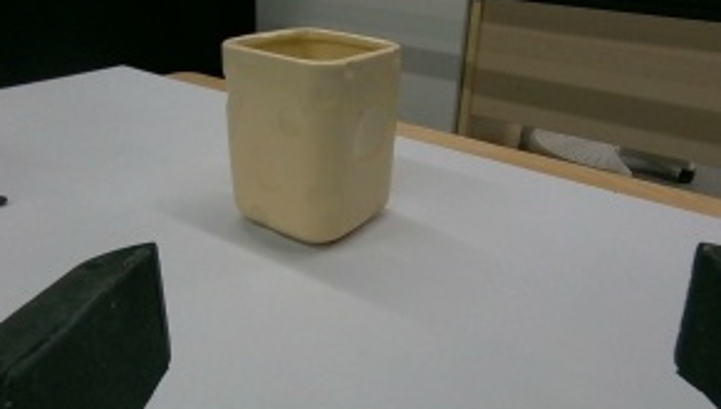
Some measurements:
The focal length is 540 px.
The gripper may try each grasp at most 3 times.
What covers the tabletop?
The tabletop is covered by a plain white sheet.

ok so the cup near (313, 135) and pixel (489, 246), which one is further away from the camera in this shot
pixel (489, 246)

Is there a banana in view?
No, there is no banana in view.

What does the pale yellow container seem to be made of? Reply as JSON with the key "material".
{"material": "ceramic"}

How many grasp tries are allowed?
At most 3 tries are allowed for each grasp.

How much is the distance from pixel (424, 90) to the cup near (313, 135)?
138.5 centimeters

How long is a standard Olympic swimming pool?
A standard Olympic swimming pool is 50 metres long.

Can you tell how far pixel (424, 90) is from the camera?
161.5 centimeters

